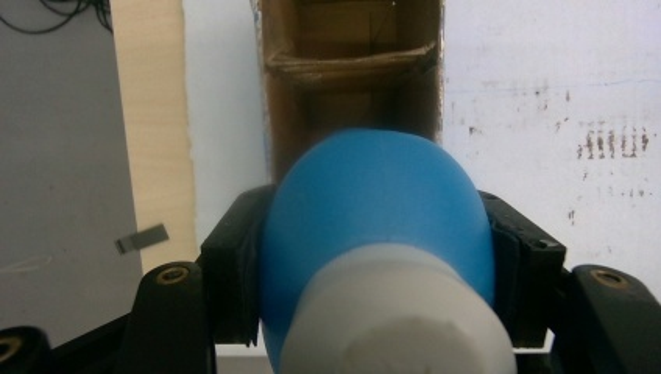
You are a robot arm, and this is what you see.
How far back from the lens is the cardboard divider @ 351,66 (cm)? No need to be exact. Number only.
23

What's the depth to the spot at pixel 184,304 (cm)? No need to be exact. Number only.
6

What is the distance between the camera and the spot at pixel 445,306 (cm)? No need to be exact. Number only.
5

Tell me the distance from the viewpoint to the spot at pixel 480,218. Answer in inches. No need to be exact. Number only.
3

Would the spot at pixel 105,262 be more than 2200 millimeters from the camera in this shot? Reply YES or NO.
NO.

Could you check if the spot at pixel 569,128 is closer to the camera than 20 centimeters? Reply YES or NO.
NO.

